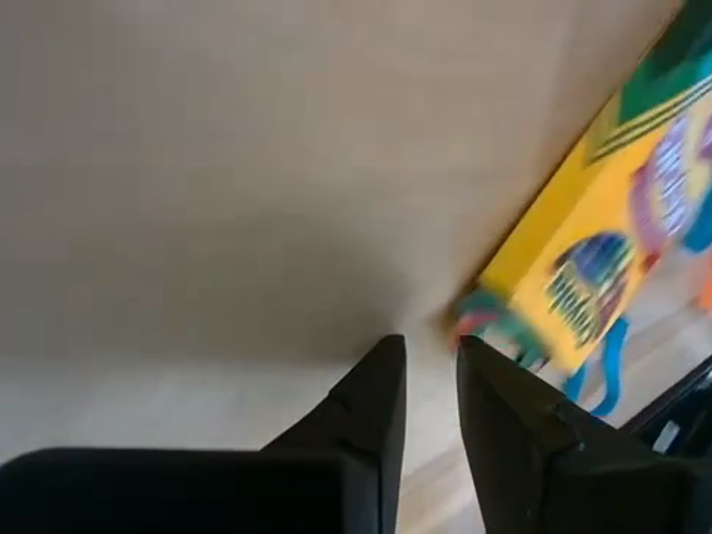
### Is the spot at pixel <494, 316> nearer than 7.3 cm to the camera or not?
no

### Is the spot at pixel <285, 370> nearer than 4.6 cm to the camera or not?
no

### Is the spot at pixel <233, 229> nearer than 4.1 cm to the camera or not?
no

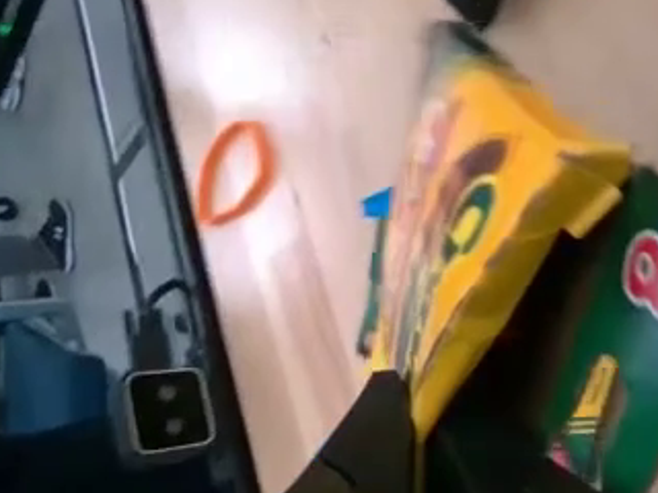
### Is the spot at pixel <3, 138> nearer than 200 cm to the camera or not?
no

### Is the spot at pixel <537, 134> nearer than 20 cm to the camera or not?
yes

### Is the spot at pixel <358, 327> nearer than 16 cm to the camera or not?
no

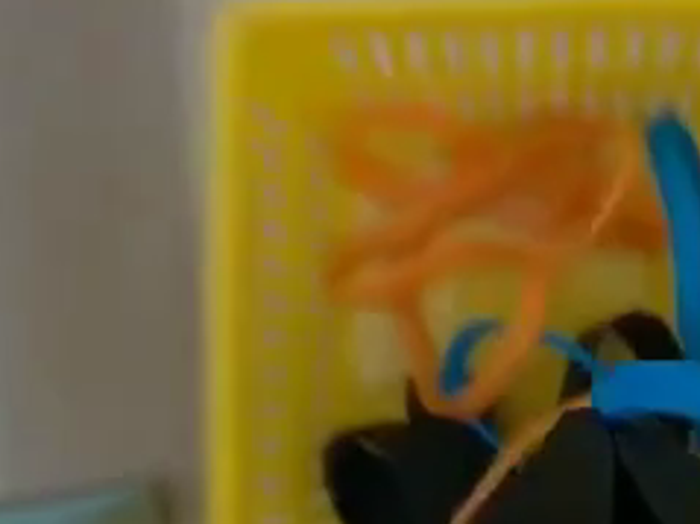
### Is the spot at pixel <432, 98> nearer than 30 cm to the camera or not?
yes

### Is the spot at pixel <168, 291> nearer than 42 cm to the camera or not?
yes

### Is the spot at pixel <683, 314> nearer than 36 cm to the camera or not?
yes

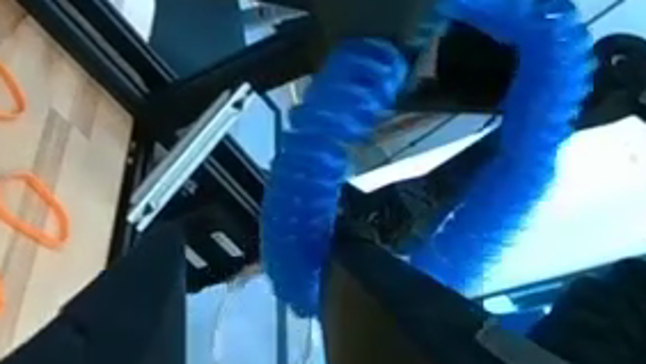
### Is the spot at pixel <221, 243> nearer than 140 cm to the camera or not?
yes

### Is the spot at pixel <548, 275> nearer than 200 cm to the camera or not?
no

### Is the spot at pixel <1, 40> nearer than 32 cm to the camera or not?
no

